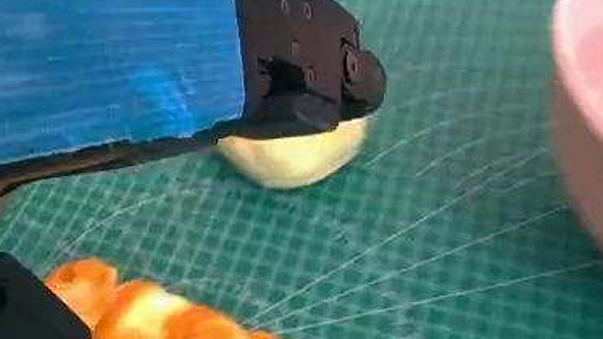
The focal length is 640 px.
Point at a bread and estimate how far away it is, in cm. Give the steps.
Pixel: (297, 162)
Endpoints: (236, 166), (358, 148)
Apparent size = sqrt((358 - 236)**2 + (166 - 148)**2) = 123 px
Actual size ~ 5.9 cm
Depth = focal length * actual size / apparent size = 640 * 5.9 / 123 = 30.7 cm
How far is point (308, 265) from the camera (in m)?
0.288
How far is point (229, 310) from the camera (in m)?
0.279
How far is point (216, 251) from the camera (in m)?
0.297
